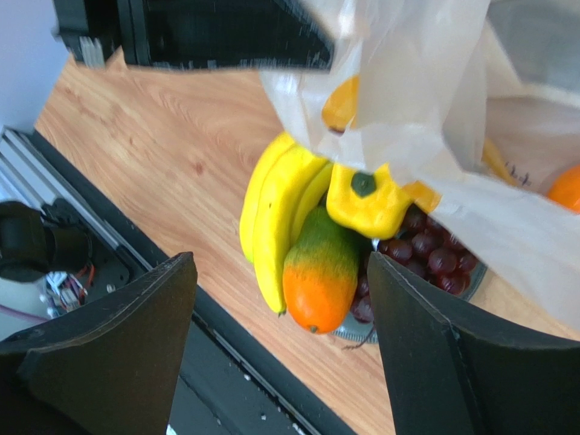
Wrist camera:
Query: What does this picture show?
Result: A robot gripper's view of bananas, an orange and green mango-like fruit, dark grapes and a yellow pepper, partly covered by a translucent white bag.
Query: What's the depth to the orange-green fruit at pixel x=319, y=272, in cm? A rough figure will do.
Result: Estimated at 31 centimeters.
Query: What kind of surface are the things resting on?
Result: A light wood-look tabletop
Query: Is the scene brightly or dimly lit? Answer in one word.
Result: Brightly
